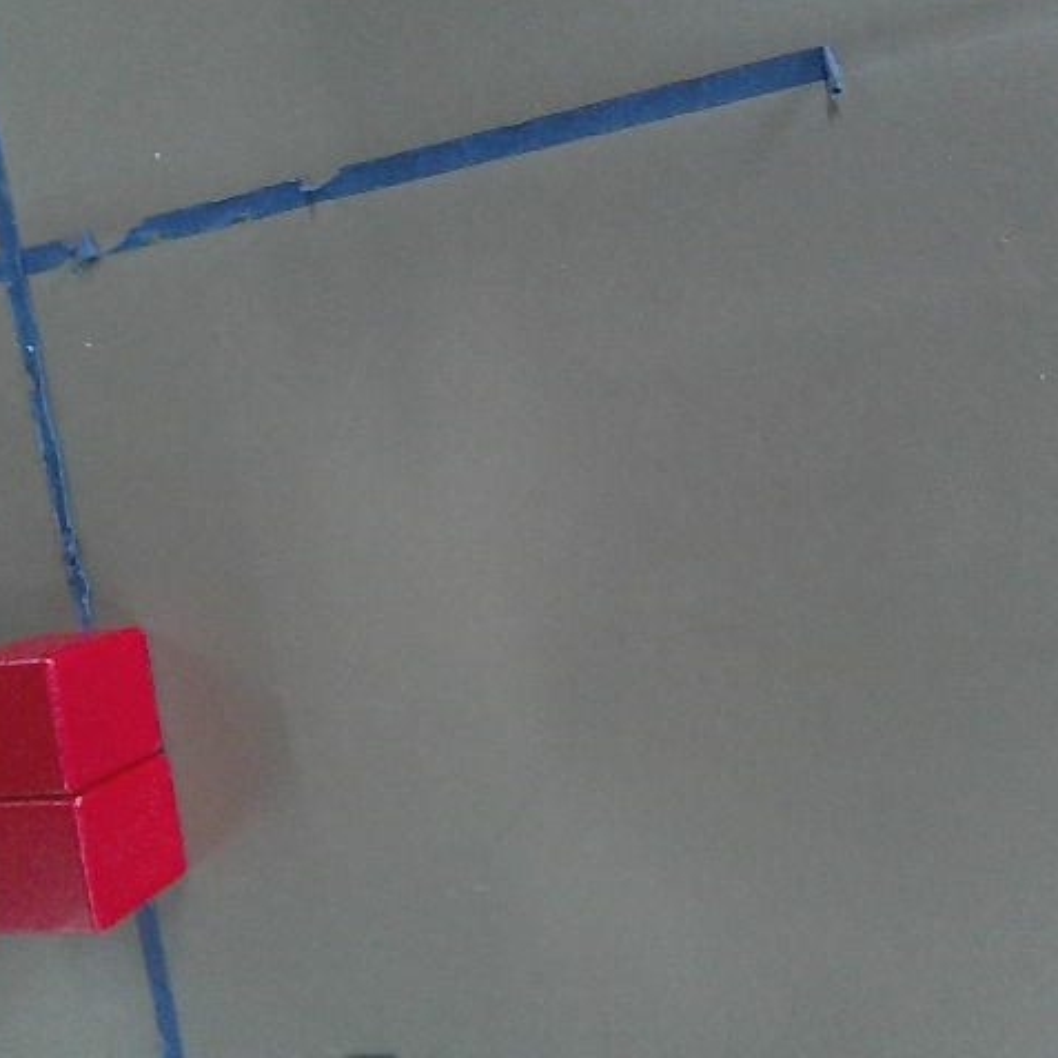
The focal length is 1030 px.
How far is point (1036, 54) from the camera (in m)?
0.303
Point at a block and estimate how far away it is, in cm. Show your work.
Location: (65, 863)
Edges: (64, 797), (98, 930)
Apparent span = √((98 − 64)² + (930 − 797)²) = 137 px
Real span ≈ 4.8 cm
Distance = focal length × real span ÷ apparent span = 1030 × 4.8 ÷ 137 = 36.1 cm
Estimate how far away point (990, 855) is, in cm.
33.2
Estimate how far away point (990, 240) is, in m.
0.312
